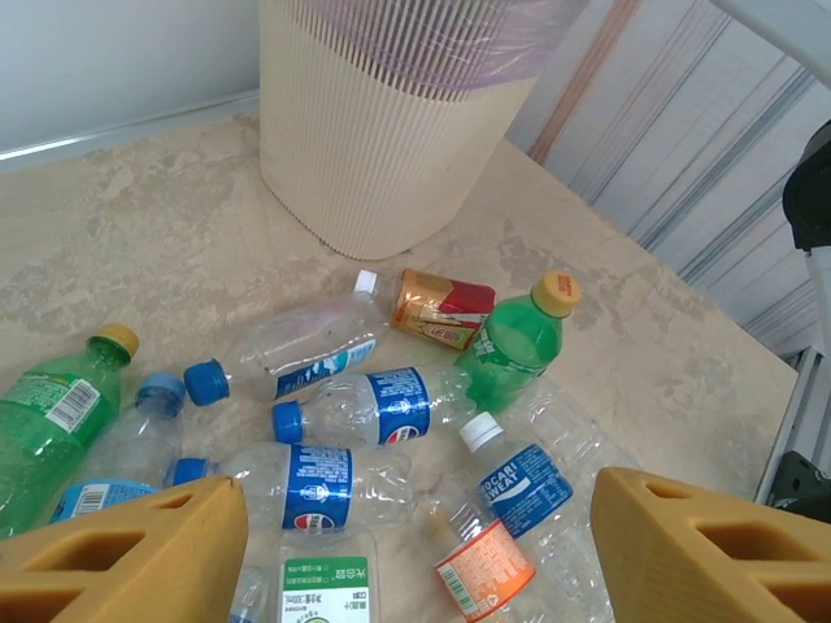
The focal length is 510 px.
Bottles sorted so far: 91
Operator: Which is farther out, the bin at column 391, row 142 or the yellow cap at column 557, row 293?
Robot: The bin is more distant.
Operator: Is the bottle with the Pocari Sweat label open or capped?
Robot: It is capped.
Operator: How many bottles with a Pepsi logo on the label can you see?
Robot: There are two bottles with a Pepsi logo.
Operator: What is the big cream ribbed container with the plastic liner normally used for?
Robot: Holding rubbish
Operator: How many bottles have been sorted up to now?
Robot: 91 bottles
